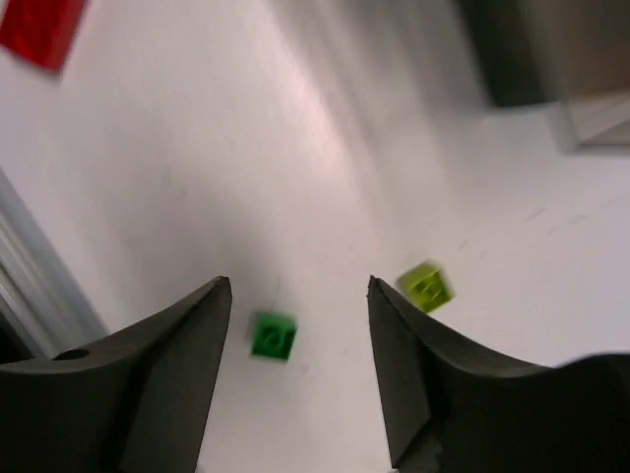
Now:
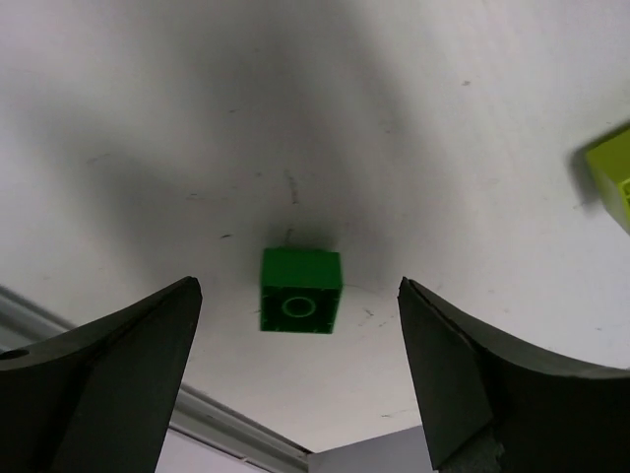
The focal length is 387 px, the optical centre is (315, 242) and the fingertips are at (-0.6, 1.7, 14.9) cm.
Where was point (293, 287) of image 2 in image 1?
[274, 326]
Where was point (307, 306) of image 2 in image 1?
[278, 341]
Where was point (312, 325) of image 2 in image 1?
[278, 354]
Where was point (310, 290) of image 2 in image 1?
[281, 329]
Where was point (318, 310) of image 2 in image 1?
[283, 344]
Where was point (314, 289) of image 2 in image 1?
[283, 330]
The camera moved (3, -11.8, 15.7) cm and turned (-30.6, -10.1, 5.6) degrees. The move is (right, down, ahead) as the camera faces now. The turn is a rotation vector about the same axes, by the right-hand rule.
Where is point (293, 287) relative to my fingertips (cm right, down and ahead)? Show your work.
Same point in image 1: (274, 326)
Lens distortion: small
Corrected for the turn = (274, 326) rotated by (30.6, 10.1, -5.6) degrees = (342, 114)
Shift in y = 114 - 287 = -173 px
Pixels from centre = 114 - 242 = -128 px
Depth = (focal length * move down - pixels from centre * move ahead) / shift = (387 * (-11.8) - (-128) * 15.7) / (-173) = (-4566.6 - (-2009.6)) / (-173) = -2557 / (-173) = 14.8 cm
Right of the camera = (x - centre x) * depth / focal length = (293 - 315) * 14.8 / 387 = -0.8 cm
Down from the camera = (y - centre y) * depth / focal length = (287 - 242) * 14.8 / 387 = 1.7 cm
From the fingertips = (right, down, depth) - fingertips = (-0.8, 1.7, 14.8) - (-0.6, 1.7, 14.9) = (-0.2, 0.0, -0.1) cm
Is that point where the fingertips would close? yes
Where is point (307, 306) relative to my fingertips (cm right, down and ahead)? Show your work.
Same point in image 1: (278, 341)
Lens distortion: small
Corrected for the turn = (278, 341) rotated by (30.6, 10.1, -5.6) degrees = (347, 129)
Shift in y = 129 - 306 = -177 px
Pixels from centre = 129 - 242 = -113 px
Depth = (focal length * move down - pixels from centre * move ahead) / shift = (387 * (-11.8) - (-113) * 15.7) / (-177) = (-4566.6 - (-1774.1)) / (-177) = -2792.5 / (-177) = 15.8 cm
Right of the camera = (x - centre x) * depth / focal length = (307 - 315) * 15.8 / 387 = -0.3 cm
Down from the camera = (y - centre y) * depth / focal length = (306 - 242) * 15.8 / 387 = 2.6 cm
From the fingertips = (right, down, depth) - fingertips = (-0.3, 2.6, 15.8) - (-0.6, 1.7, 14.9) = (0.3, 0.9, 0.9) cm
Is that point where the fingertips would close? maybe
